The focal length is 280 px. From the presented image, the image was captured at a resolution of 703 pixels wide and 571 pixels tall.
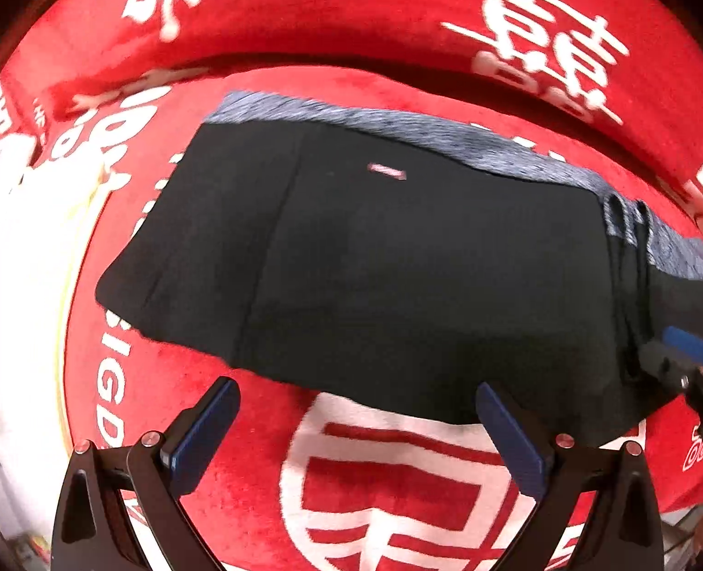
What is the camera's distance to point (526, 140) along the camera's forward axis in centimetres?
20.4

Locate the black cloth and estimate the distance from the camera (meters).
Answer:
(377,269), 0.148 meters

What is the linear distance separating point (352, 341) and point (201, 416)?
0.264ft

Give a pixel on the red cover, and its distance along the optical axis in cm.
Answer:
(179, 365), 14.7 cm

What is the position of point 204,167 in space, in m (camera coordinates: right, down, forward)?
(-0.095, -0.078, 0.157)

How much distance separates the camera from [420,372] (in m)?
0.14

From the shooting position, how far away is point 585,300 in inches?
5.58

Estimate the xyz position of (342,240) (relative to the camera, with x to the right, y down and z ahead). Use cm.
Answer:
(-0.5, -2.4, 15.1)

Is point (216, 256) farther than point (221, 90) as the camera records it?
No

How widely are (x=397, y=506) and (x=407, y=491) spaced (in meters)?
0.01

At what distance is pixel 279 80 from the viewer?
0.709ft

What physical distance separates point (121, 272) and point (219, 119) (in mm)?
125

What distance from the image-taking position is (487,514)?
12.6 cm

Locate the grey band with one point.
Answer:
(445, 131)

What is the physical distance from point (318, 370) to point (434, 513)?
128mm

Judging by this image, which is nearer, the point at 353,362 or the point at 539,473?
the point at 539,473

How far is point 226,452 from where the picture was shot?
0.14 metres

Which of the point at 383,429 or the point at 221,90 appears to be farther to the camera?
the point at 221,90

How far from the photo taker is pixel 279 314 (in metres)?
0.14

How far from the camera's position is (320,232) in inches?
5.94
